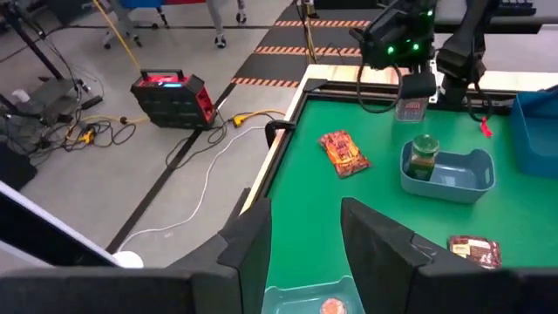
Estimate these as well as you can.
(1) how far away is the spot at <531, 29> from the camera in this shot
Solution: 81.8 cm
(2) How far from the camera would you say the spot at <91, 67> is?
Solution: 321.2 cm
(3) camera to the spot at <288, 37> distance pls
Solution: 287.4 cm
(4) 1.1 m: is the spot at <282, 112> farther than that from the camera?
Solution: yep
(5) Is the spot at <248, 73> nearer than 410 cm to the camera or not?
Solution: yep
